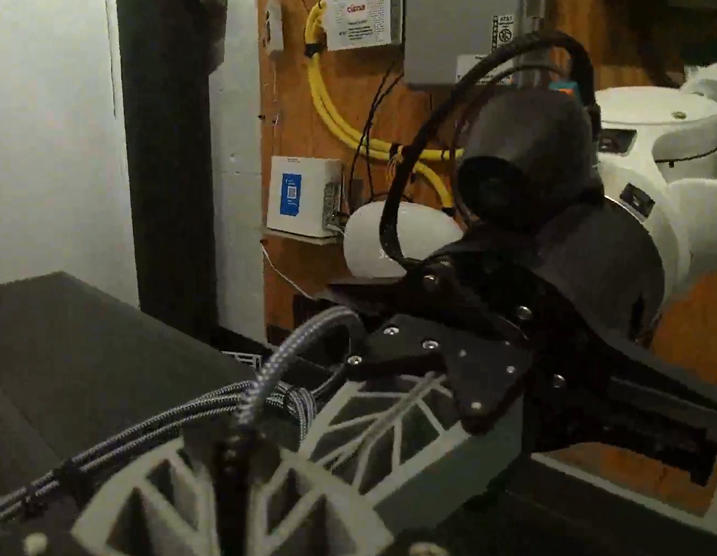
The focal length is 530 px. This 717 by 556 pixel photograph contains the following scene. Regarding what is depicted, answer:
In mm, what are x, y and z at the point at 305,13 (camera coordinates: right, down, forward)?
(-116, -668, 1313)

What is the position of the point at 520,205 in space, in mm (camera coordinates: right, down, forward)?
(48, -21, 166)

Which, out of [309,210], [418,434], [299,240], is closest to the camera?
[418,434]

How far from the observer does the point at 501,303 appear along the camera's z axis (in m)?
0.18

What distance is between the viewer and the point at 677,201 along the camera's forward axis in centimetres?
23.0

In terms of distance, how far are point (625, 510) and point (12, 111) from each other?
186.7 centimetres

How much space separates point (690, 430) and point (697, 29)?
945 mm

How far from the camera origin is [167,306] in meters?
1.70

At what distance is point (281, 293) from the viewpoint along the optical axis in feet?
5.32

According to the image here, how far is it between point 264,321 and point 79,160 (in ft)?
2.66

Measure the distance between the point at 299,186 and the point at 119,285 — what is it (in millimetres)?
833

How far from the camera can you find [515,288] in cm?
17.2

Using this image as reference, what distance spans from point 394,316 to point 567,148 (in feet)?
0.25

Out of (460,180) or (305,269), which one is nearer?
(460,180)

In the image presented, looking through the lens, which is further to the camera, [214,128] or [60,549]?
[214,128]

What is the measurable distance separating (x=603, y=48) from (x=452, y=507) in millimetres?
1000

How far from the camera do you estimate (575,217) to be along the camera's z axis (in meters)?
0.19

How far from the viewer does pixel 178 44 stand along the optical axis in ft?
4.89

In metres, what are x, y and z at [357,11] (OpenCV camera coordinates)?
(0.011, -0.589, 1.168)

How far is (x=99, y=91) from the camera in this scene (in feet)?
5.18

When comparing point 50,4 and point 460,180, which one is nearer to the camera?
point 460,180

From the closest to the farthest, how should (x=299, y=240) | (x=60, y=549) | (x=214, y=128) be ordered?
(x=60, y=549) → (x=299, y=240) → (x=214, y=128)

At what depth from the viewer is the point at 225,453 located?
0.10 metres
